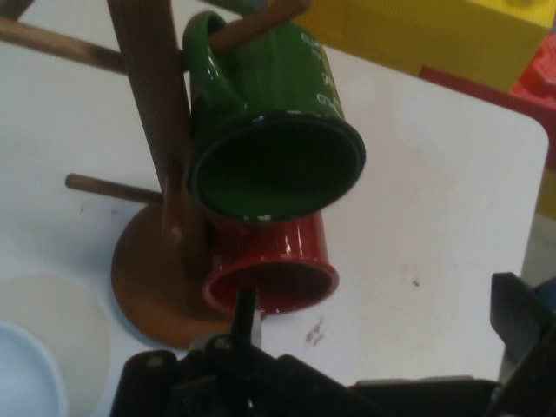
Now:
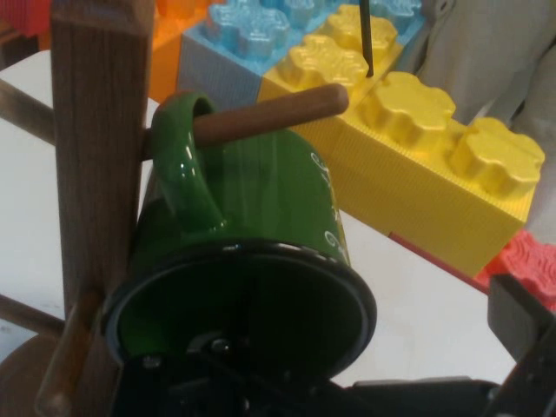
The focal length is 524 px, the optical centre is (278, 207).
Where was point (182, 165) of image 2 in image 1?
[209, 71]
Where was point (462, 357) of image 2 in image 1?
[482, 165]
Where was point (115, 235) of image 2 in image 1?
[178, 126]
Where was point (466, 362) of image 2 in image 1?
[486, 169]
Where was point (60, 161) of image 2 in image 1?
[133, 85]
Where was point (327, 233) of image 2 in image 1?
[318, 95]
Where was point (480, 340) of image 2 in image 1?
[498, 148]
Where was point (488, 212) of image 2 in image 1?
[513, 25]
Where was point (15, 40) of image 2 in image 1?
out of view
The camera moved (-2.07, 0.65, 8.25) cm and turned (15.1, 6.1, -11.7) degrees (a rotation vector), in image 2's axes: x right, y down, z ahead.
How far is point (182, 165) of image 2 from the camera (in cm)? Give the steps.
In image 1: (209, 71)
Lens distortion: small
With the camera's turn undone = (209, 71) rotated by (-15.1, -6.1, 11.7) degrees = (170, 194)
Parallax in y = 194 - 165 = 29 px
Pixels from centre = 194 - 207 = -13 px
Depth = (focal length · move down - pixels from centre · move ahead) / parallax = (524 · 0.65 - (-13) · 8.25) / 29 = (340.6 - (-107.25)) / 29 = 447.85 / 29 = 15.4 cm
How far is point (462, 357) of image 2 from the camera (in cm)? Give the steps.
In image 1: (482, 165)
Lens distortion: small
With the camera's turn undone = (482, 165) rotated by (-15.1, -6.1, 11.7) degrees = (414, 339)
Parallax in x = 414 - 462 = -48 px
Pixels from centre = 414 - 278 = 136 px
Depth = (focal length · move right - pixels from centre · move ahead) / parallax = (524 · (-2.07) - 136 · 8.25) / (-48) = (-1084.68 - 1122) / (-48) = -2206.68 / (-48) = 46.0 cm
